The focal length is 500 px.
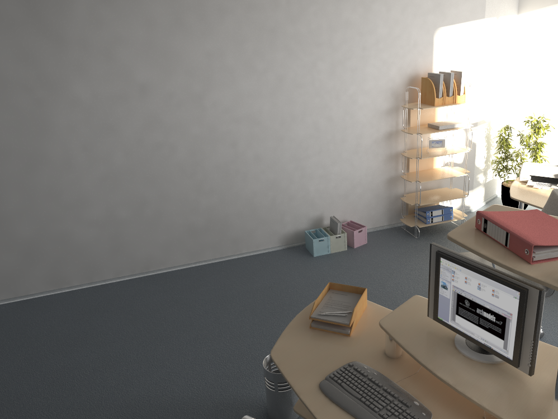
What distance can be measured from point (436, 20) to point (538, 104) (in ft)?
5.75

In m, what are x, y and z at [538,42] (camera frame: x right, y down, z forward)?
(2.91, -1.88, 5.56)

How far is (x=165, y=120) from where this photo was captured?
4.54 meters

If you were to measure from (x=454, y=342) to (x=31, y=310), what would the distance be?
3.80m

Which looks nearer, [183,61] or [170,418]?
[170,418]

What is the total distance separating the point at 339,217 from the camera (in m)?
5.40

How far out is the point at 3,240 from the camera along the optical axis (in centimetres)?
447

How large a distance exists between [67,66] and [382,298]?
3.30 meters

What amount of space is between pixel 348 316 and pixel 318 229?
2.68 m

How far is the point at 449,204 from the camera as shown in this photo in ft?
18.9

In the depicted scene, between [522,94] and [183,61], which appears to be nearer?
[183,61]

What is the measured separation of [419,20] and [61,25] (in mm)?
3316

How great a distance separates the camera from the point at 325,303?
8.95ft

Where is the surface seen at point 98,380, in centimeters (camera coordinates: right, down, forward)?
(-128, 120, 350)

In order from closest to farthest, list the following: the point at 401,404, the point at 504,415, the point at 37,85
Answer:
the point at 504,415 < the point at 401,404 < the point at 37,85

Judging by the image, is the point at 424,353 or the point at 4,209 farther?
the point at 4,209

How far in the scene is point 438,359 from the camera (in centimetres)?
209

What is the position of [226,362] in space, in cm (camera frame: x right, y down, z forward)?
(-38, 111, 358)

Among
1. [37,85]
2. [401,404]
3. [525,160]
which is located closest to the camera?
[401,404]

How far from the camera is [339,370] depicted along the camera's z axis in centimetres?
228

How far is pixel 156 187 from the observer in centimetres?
471

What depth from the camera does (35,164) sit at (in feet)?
14.2

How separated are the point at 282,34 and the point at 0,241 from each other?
10.4 feet
